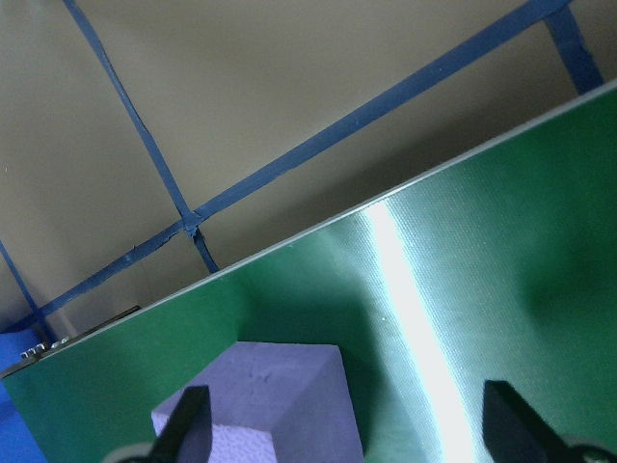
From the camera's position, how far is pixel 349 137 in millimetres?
240

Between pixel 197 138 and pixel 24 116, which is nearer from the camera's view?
pixel 197 138

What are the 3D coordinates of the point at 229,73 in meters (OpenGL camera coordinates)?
(-0.049, 0.093, -0.263)

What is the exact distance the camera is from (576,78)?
0.187 m

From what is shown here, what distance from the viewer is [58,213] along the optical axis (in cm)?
37.6

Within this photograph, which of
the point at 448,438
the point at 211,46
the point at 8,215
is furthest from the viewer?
the point at 8,215

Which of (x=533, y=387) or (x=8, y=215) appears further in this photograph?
(x=8, y=215)

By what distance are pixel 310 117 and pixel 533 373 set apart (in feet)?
0.541

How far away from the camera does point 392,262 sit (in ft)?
0.562

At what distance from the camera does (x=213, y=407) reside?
0.565 feet

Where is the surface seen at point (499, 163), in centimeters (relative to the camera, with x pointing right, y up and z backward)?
(6.1, 2.2, -14.5)

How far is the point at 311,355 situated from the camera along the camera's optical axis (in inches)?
7.48

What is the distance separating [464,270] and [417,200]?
0.099 feet

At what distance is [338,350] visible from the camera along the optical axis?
7.56 inches

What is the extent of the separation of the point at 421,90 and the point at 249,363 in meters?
0.152

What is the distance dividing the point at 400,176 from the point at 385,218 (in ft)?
0.241

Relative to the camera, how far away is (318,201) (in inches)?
10.22

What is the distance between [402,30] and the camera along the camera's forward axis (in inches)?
8.40

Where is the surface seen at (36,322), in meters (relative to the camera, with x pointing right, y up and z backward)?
(-0.275, -0.091, -0.442)

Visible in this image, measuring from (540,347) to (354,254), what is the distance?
0.074m

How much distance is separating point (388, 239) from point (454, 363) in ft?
0.177

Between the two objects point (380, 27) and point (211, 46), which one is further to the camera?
point (211, 46)

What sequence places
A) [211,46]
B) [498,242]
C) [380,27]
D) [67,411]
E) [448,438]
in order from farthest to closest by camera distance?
1. [67,411]
2. [211,46]
3. [380,27]
4. [448,438]
5. [498,242]
